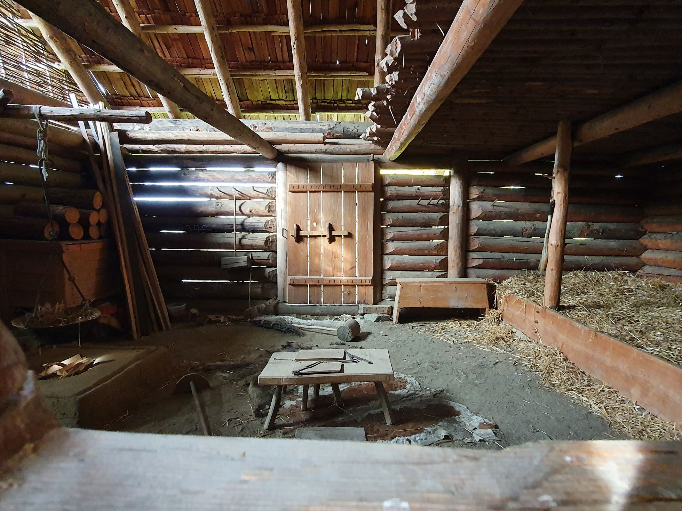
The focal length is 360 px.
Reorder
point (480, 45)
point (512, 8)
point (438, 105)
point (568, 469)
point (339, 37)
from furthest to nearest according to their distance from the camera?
1. point (339, 37)
2. point (438, 105)
3. point (480, 45)
4. point (512, 8)
5. point (568, 469)

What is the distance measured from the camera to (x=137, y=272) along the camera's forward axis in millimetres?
6170

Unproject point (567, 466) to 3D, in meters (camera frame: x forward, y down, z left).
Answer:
(0.61, 0.36, -0.39)

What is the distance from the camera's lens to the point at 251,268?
6.99 metres

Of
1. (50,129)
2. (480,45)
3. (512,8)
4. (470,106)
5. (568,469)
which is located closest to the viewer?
(568,469)

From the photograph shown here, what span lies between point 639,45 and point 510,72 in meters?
0.95

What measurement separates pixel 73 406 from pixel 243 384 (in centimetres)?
155

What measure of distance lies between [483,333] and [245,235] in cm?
457

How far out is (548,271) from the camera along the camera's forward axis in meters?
4.61

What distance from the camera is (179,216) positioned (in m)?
7.10

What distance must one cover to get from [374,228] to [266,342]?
9.42 ft

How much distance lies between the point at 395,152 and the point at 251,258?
3312mm

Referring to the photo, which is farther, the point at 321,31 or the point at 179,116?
the point at 179,116

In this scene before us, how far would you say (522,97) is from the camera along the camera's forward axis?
3874 millimetres

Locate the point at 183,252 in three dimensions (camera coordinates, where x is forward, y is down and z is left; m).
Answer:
(7.05, -0.05, 3.03)

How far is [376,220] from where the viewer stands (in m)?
6.86

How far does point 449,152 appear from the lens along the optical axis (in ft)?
22.2

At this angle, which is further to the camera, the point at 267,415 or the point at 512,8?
the point at 267,415

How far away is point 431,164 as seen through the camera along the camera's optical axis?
682 cm

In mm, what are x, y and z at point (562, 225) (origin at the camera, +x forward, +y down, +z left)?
(4447, -375, -2781)

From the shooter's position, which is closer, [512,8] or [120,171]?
[512,8]

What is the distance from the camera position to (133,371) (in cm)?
370

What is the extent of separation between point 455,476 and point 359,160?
6639mm
